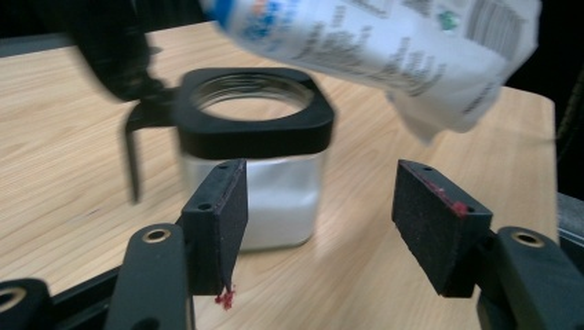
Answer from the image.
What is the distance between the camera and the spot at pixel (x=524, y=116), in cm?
It's roughly 34.3 centimetres from the lens.
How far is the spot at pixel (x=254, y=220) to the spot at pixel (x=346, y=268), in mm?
58 millimetres
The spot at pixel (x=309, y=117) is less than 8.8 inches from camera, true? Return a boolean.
True
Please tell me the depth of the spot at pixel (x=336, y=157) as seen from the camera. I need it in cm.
Close to 24.9 centimetres.
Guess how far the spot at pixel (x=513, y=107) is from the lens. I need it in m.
The camera is 0.360 metres from the spot at pixel (x=513, y=107).
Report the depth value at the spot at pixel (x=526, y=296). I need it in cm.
Estimated at 5.0 centimetres.
